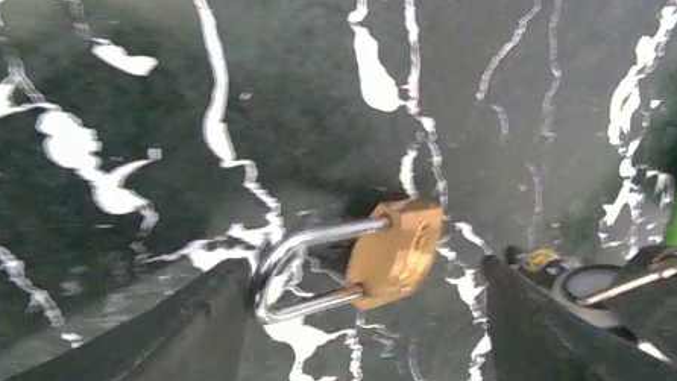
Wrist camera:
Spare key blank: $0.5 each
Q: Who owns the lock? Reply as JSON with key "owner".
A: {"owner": "can't tell from the photo"}
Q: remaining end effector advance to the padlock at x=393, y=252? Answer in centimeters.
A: About 2.3 cm along the axis.
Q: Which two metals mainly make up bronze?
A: Copper and tin
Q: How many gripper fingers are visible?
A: Two
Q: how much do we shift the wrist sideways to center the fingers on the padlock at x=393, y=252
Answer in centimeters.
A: It comes to 0.8 cm right.
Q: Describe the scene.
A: A brass-coloured padlock with a shiny silver shackle is in view between two dark gripper fingers. Behind it is a dark, glossy surface streaked with bright white reflections. At the right edge there is a partly visible dark and grey item with a bit of yellow and a metal rod.
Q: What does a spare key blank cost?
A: $0.5
